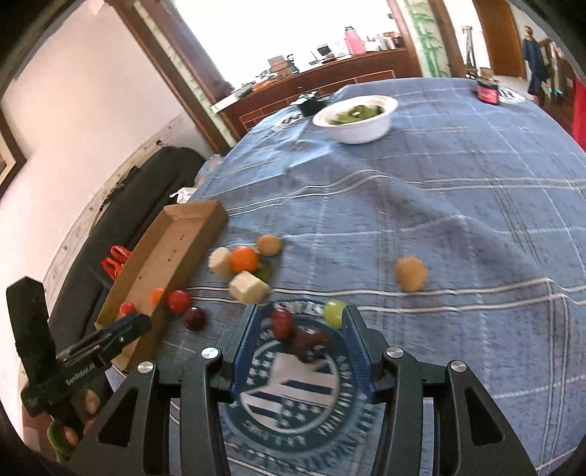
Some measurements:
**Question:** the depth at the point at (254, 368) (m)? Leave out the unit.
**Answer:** 0.177

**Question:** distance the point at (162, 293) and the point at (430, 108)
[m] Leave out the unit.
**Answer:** 0.584

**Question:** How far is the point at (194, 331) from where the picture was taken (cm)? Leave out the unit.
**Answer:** 24.1

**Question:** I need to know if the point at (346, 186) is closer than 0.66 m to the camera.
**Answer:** yep

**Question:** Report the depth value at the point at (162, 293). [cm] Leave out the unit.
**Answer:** 25.9

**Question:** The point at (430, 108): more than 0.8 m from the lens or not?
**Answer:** nope

